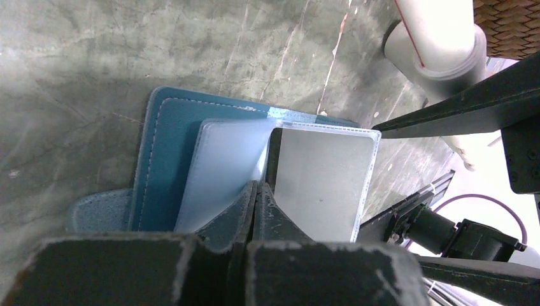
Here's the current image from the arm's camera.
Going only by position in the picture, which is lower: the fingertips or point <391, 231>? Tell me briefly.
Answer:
In the picture, point <391, 231> appears lower than the fingertips.
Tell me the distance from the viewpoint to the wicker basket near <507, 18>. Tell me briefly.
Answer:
In this image, the depth of the wicker basket near <507, 18> is roughly 19.0 cm.
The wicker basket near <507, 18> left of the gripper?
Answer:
Nope.
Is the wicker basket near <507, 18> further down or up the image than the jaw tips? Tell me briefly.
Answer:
In the image, the wicker basket near <507, 18> appears further up.
